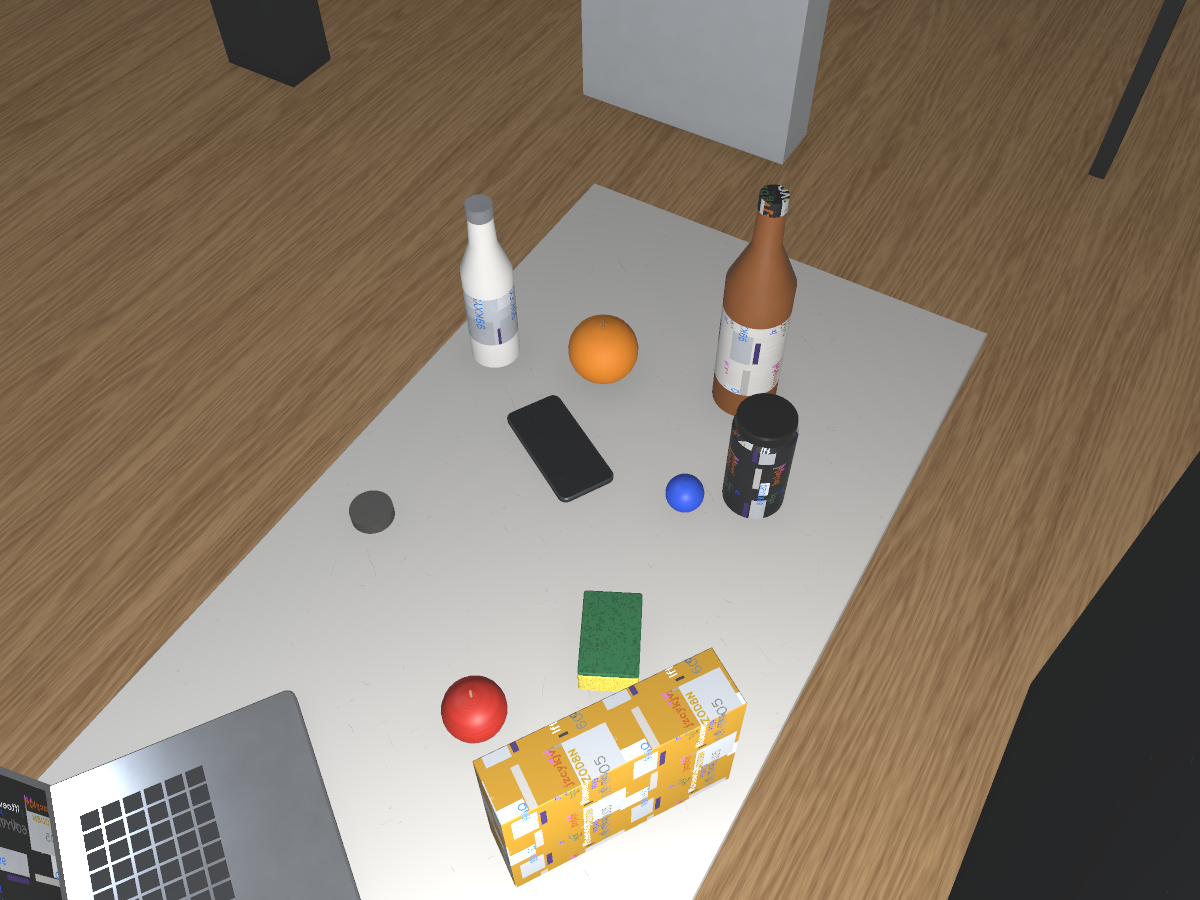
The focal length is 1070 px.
1. Determine the distance from the phone seen at (560, 448) to the bottle seen at (756, 308).
A. 0.2 metres
B. 0.3 metres
B. 0.3 metres
2. Depth of the ball seen at (684, 493) from the viewer?
A. 2.4 metres
B. 1.2 metres
C. 5.1 metres
D. 10.8 metres
B. 1.2 metres
3. what depth is the spot at (754, 271) at
A. 3.5 metres
B. 6.1 metres
C. 1.1 metres
D. 2.0 metres
C. 1.1 metres
